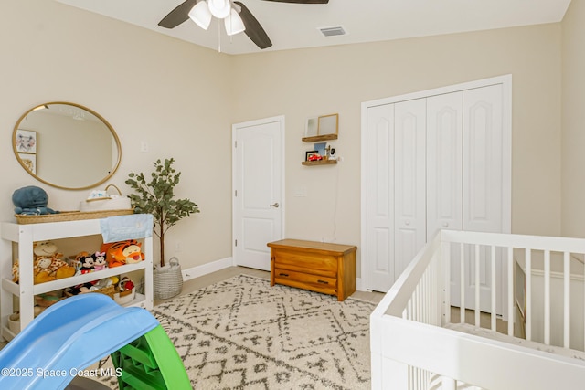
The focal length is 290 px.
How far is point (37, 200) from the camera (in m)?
2.182
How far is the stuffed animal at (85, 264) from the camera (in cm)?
235.9
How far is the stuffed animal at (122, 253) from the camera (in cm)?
257.7
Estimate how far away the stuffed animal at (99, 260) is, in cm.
243.2
